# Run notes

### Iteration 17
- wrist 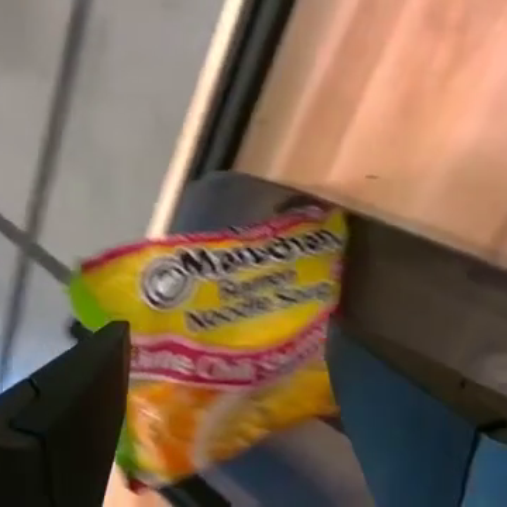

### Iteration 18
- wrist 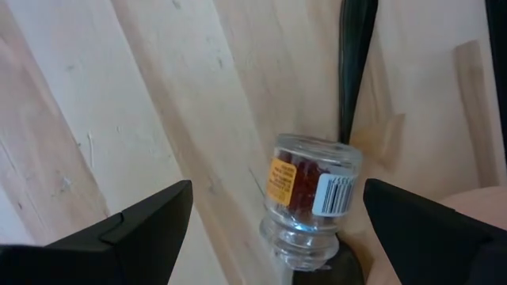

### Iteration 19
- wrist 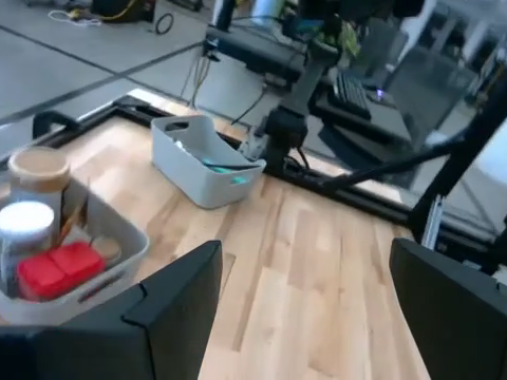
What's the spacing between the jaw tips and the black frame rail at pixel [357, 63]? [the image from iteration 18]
Around 0.081 m
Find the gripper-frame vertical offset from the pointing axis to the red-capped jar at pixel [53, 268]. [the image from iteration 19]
Down: 0.121 m
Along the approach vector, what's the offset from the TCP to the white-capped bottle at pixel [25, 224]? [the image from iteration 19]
Around 0.193 m
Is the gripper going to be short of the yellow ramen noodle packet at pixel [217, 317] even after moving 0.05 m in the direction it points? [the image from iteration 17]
Yes
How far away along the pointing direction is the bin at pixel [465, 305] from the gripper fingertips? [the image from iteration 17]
Around 0.095 m
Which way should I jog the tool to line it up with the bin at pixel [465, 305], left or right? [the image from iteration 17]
Right
